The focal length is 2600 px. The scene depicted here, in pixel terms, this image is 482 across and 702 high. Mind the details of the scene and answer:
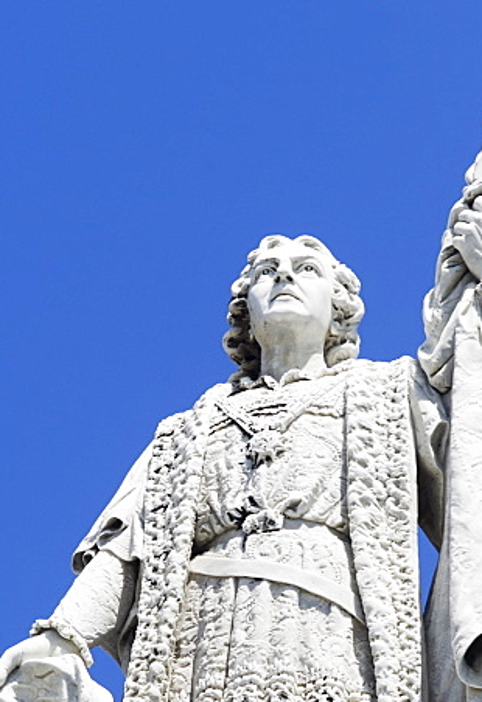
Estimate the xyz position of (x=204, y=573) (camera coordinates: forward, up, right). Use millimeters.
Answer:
(9359, -804, -132)

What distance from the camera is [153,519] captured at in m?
9.62

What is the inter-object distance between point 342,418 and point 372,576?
0.75 m

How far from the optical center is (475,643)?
8930 mm

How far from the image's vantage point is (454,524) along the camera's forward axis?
366 inches

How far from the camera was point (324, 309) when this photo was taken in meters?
10.2

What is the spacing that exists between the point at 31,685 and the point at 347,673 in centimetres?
110

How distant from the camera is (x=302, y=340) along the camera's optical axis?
33.2ft

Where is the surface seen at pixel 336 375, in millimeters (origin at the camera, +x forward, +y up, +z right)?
(9967, -92, 366)

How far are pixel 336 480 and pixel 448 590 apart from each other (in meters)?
0.60

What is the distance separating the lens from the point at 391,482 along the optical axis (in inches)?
372

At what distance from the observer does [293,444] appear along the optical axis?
960 centimetres

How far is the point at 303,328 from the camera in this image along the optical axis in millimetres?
10102

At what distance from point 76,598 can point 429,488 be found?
140 centimetres

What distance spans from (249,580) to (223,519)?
0.33m

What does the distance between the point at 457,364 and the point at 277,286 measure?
0.92m

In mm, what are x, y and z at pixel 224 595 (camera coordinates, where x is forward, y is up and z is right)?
(9238, -871, -58)

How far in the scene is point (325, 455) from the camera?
31.3 feet
